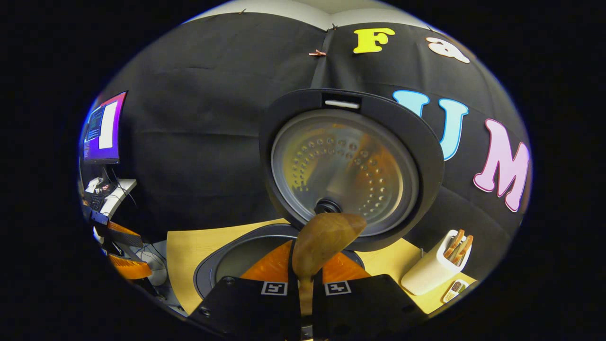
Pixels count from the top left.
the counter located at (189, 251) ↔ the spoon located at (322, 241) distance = 20.4 inches
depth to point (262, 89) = 26.6 inches
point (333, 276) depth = 3.1 inches
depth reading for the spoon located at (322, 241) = 3.5 inches
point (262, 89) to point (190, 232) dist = 32.8 inches
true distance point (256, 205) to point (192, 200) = 17.2 inches
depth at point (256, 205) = 38.9 inches
